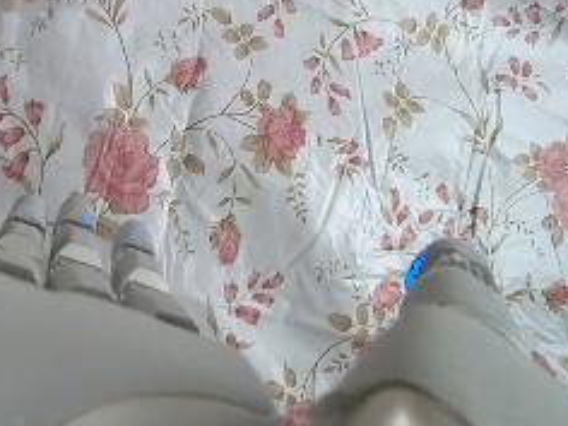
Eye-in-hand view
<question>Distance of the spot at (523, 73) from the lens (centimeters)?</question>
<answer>75.3</answer>
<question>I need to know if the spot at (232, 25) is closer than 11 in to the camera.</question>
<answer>nope</answer>
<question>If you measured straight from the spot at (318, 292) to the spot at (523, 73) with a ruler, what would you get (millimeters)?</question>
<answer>382</answer>
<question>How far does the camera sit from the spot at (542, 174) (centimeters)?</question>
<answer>75.3</answer>
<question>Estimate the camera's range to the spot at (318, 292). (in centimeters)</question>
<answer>60.2</answer>
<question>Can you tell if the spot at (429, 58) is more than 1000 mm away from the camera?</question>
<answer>nope</answer>
